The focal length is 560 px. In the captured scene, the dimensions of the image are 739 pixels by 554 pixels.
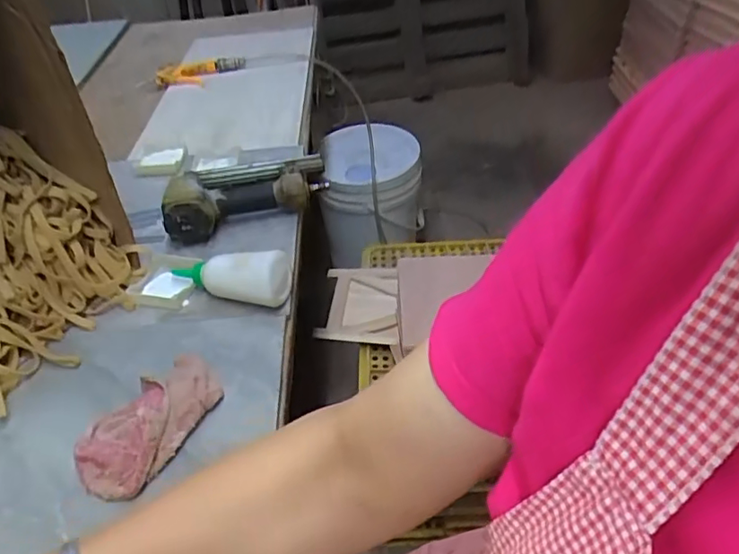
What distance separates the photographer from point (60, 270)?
2.137ft

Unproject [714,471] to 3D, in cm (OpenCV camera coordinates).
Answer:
(10.8, 6.1, 17.6)

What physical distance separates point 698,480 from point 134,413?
473mm

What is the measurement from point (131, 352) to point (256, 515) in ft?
1.241

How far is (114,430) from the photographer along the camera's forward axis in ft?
1.710

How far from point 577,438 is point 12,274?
2.086 ft

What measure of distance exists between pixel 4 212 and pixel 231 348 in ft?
0.963

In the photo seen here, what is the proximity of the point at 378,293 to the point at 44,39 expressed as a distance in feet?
2.632

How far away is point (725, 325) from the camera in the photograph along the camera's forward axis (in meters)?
0.177

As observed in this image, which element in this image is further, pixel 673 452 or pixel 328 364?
pixel 328 364

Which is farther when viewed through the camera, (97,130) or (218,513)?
(97,130)

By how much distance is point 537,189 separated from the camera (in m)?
2.335

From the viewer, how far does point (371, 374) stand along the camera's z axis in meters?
1.104

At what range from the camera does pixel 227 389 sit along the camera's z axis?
584mm

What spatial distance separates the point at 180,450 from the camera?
0.529m

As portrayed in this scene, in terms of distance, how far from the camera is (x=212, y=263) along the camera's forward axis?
0.677 meters

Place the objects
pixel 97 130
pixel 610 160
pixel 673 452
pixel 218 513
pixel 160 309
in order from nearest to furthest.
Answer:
1. pixel 673 452
2. pixel 610 160
3. pixel 218 513
4. pixel 160 309
5. pixel 97 130

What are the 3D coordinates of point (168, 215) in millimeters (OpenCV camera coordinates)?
(-259, -79, 725)

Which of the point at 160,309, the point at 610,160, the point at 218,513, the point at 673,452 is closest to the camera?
the point at 673,452

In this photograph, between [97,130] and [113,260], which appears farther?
[97,130]

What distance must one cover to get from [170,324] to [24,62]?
0.310 meters

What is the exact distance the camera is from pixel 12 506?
0.508 metres

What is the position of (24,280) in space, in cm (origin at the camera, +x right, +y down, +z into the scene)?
(-38.9, 0.4, 63.6)
